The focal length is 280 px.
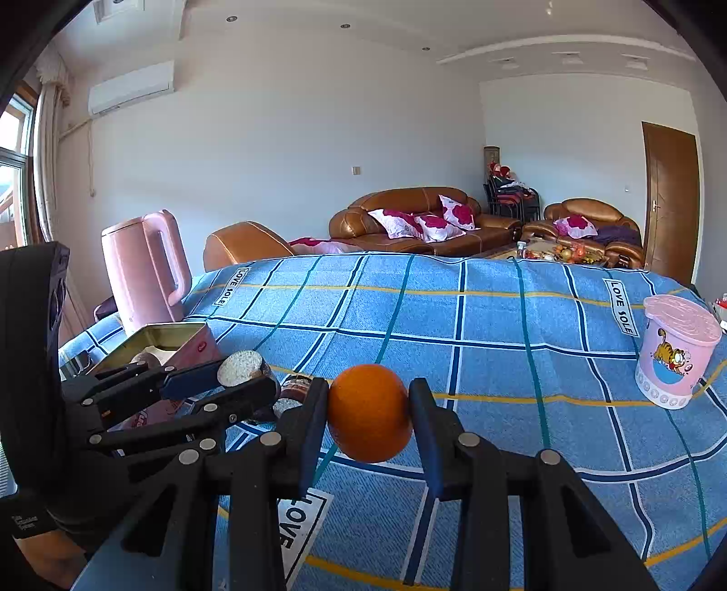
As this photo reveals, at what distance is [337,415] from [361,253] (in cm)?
35.6

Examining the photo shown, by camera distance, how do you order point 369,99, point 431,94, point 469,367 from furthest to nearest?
point 431,94
point 369,99
point 469,367

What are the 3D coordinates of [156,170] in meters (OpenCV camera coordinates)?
(-1.684, -1.142, 1.542)

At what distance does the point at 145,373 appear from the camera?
12.7cm

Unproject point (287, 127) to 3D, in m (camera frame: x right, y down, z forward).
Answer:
(-0.717, -1.686, 2.049)

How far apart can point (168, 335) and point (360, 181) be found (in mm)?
2700

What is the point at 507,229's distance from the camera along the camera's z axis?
2.742 metres

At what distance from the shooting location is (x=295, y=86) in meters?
1.919

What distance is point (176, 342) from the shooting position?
334 mm

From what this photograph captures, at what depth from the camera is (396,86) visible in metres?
2.462

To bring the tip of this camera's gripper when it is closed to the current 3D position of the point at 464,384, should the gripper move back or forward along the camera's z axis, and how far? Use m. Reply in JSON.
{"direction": "forward", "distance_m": 0.102}

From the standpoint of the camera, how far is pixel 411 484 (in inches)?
6.05

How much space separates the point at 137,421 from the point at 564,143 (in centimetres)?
446.8

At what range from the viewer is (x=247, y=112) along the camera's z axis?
179.2 centimetres

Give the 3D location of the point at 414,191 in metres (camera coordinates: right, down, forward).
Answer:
(0.516, -1.317, 2.797)

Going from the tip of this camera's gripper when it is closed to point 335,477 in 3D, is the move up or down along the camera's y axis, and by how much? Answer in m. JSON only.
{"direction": "down", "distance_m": 0.075}

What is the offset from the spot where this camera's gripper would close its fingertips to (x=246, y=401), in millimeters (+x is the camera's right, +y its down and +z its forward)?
(-64, 10, 3)

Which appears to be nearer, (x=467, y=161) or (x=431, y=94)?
(x=431, y=94)

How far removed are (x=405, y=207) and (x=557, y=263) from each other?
8.284 ft

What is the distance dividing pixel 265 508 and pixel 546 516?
0.066 meters

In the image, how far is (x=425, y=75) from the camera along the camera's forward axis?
2.600 metres

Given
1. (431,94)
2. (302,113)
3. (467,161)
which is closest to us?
(302,113)

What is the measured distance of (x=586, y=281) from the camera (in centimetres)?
28.6

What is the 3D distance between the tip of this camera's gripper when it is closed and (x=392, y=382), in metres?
0.019

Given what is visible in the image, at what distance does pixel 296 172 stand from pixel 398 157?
1234 millimetres

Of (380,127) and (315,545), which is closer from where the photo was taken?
(315,545)

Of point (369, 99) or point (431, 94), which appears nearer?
point (369, 99)
